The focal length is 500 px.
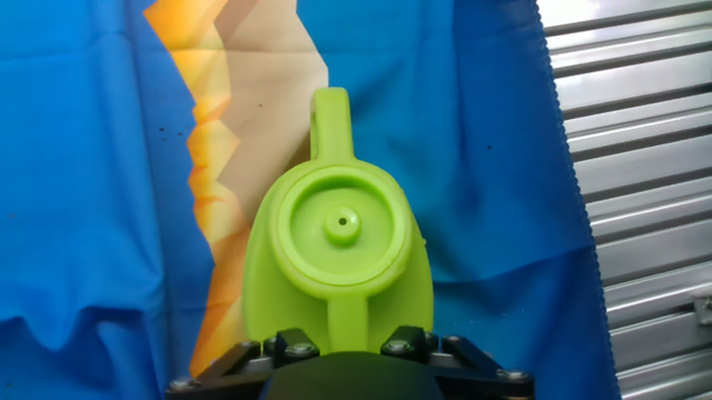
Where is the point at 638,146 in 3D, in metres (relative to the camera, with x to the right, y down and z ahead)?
(0.257, -0.046, 0.467)

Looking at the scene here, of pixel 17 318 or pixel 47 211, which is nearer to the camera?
pixel 17 318

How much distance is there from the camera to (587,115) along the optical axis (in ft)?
1.516

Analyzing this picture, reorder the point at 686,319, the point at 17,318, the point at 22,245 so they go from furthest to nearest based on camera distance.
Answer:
the point at 686,319 > the point at 22,245 > the point at 17,318

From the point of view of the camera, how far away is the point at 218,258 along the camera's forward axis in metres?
0.414

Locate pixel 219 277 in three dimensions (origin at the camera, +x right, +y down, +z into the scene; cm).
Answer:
(-11.5, 6.7, 41.3)

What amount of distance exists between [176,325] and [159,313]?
0.036 metres

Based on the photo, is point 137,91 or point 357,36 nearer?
point 137,91

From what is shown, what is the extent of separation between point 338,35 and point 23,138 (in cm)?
26.9

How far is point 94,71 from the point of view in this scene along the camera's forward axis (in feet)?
1.341

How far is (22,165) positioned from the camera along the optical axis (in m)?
0.401

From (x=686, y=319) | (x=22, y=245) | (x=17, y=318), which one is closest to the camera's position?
(x=17, y=318)

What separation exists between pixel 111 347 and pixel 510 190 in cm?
34.5

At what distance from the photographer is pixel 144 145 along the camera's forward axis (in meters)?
0.397

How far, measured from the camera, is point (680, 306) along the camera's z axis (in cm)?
46.4

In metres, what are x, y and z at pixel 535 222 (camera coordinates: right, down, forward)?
(0.155, 0.024, 0.443)

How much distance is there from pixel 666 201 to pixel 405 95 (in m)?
0.264

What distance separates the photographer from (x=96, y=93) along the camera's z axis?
409mm

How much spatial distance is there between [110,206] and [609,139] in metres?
0.434

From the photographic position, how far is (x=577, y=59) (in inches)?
18.27

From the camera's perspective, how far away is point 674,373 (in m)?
0.460

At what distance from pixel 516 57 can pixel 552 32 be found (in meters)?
0.044
